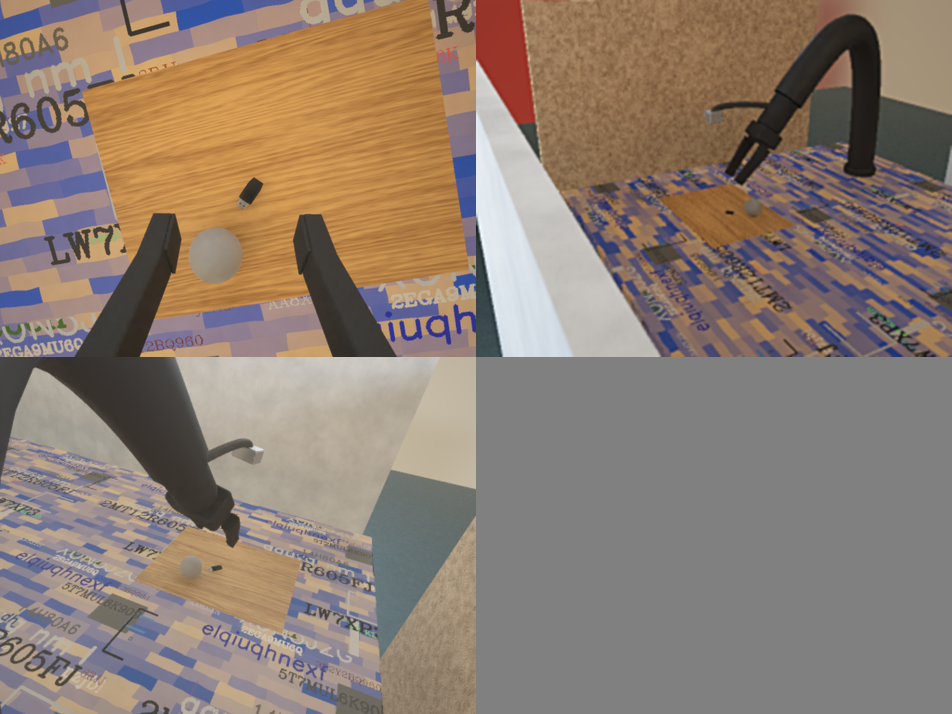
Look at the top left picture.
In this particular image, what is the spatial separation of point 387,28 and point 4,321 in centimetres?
43.4

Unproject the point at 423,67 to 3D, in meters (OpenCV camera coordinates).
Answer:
(0.140, -0.084, 0.201)

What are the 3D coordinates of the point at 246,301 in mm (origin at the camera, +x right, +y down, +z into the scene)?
(7, 110, 237)

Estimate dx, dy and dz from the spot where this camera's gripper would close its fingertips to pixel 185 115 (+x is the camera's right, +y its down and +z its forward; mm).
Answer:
(-44, -78, 85)

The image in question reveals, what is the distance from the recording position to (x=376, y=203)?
0.216m

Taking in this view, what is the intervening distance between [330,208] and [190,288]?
142 mm

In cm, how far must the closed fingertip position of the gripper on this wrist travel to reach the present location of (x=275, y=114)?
11.4

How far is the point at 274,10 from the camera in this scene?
8.13 inches

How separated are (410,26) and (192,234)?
0.781ft

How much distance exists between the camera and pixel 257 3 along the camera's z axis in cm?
20.7

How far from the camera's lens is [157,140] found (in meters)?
0.228

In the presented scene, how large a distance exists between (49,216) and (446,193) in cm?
34.2

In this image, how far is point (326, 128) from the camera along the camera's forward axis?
213 millimetres

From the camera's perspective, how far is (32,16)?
0.740 ft

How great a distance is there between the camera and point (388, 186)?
21.4 centimetres

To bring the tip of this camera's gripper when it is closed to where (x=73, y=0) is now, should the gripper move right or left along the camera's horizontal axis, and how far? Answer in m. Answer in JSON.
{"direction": "left", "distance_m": 0.136}

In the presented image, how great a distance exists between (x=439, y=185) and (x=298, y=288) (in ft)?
0.462

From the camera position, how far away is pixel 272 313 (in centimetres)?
23.6

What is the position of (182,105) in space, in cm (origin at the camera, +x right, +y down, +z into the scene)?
(-4.6, -6.1, 22.2)

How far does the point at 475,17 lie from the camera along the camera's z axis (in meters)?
0.194

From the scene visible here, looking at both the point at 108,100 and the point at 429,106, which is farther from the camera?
the point at 108,100

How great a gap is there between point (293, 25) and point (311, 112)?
68mm
